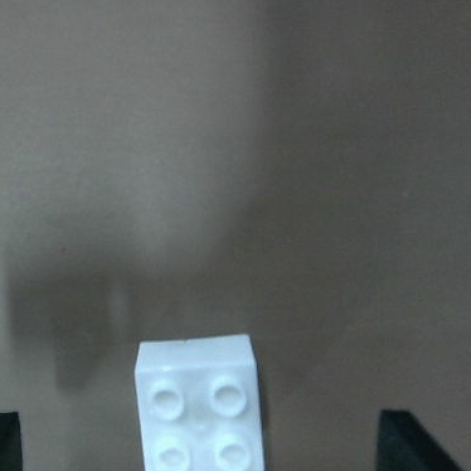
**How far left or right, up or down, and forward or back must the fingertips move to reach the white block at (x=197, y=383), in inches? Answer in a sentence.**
You'd move 0.1 inches to the left, 0.4 inches up and 0.0 inches back.

